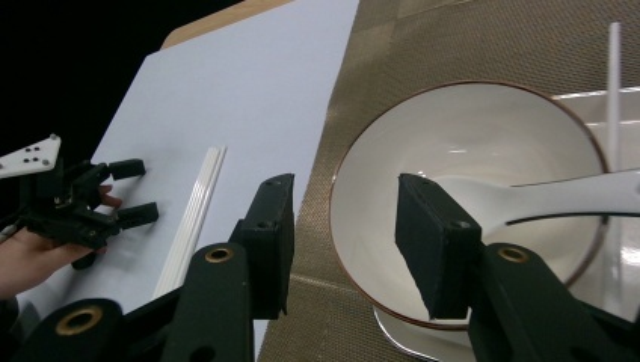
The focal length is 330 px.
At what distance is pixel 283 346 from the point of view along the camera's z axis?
0.751ft

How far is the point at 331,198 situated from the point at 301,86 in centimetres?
19.8

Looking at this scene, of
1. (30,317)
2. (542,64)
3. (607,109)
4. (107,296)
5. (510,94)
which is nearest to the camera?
(510,94)

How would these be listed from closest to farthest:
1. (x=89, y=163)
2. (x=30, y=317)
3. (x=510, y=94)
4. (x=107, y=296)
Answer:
(x=510, y=94), (x=107, y=296), (x=89, y=163), (x=30, y=317)

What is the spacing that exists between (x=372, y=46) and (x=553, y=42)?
0.143 metres

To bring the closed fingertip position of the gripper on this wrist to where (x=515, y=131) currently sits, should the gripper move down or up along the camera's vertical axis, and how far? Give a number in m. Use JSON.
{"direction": "up", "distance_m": 0.030}

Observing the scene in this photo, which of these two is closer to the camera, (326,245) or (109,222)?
(326,245)

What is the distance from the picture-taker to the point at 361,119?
27.6 centimetres

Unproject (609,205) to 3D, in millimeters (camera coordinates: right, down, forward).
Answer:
(93, 8, 104)

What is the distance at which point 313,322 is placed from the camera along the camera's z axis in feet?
0.737

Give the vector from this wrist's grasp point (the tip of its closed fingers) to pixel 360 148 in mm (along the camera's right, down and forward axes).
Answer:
(14, -24, 70)

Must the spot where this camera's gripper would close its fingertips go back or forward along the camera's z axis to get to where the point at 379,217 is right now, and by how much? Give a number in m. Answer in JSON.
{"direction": "forward", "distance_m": 0.081}

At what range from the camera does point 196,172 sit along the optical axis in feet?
1.235

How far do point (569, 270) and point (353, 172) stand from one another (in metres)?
0.104

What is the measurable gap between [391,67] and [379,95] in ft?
0.096

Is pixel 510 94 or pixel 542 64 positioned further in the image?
pixel 542 64

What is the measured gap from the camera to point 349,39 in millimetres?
327

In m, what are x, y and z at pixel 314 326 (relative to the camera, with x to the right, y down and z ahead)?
(-0.003, 0.099, 0.222)

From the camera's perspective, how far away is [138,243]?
15.02 inches

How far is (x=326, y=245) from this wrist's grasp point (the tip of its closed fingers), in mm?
138

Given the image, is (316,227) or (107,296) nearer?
(316,227)

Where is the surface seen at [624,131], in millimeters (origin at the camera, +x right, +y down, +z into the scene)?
(162, -26, 173)

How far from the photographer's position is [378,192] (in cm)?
19.3

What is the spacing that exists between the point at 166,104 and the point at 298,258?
371 millimetres

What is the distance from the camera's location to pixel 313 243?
252 mm

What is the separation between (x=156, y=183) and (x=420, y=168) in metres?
0.349

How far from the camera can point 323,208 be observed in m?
0.260
